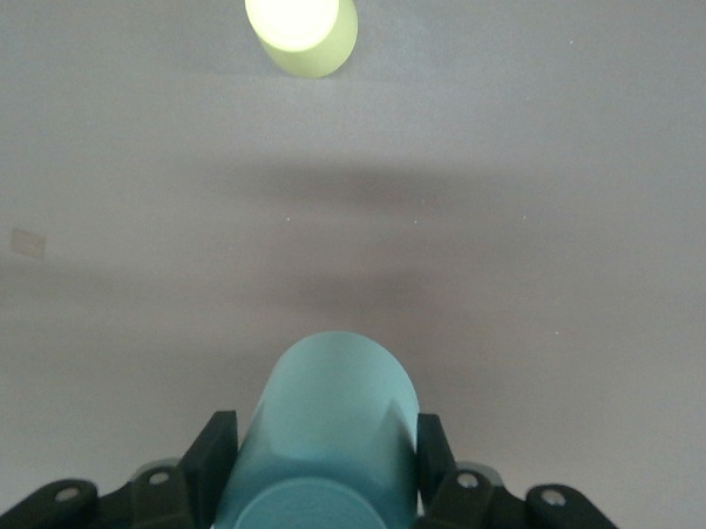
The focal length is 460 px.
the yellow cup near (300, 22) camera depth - 273 mm
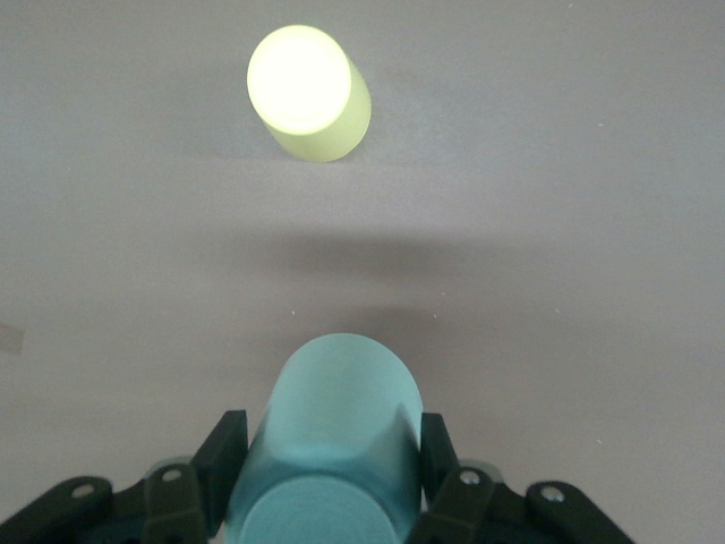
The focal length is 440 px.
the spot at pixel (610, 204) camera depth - 319 mm
